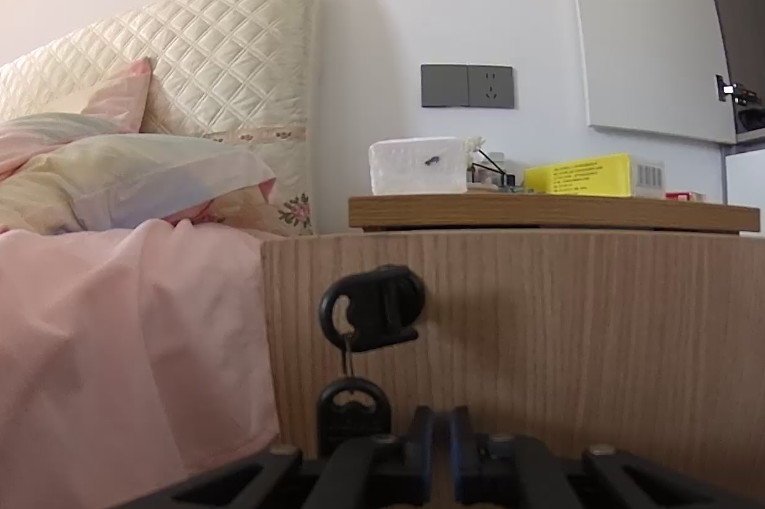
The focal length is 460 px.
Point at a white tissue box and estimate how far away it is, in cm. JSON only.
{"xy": [417, 167], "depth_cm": 41.6}
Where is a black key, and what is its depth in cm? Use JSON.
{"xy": [383, 300], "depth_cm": 14.1}
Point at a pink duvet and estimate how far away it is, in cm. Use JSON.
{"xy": [110, 331], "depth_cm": 17.1}
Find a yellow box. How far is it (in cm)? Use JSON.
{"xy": [578, 174], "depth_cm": 43.3}
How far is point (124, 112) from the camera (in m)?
0.552
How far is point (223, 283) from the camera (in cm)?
32.7
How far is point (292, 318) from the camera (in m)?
0.157
